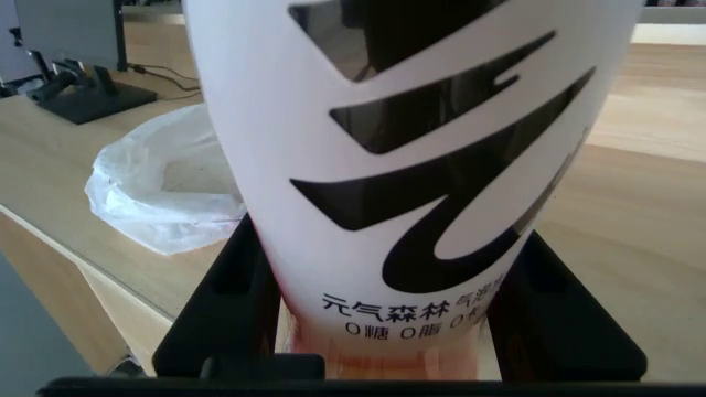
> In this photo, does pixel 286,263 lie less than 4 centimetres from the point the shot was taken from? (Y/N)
N
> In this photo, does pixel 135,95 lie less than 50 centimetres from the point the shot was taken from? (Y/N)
N
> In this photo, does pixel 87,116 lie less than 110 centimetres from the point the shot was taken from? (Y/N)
Y
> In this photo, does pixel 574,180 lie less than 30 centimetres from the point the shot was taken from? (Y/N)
N
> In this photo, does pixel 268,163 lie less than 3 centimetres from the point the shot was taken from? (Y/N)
N
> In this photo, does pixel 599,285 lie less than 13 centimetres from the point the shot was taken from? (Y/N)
N
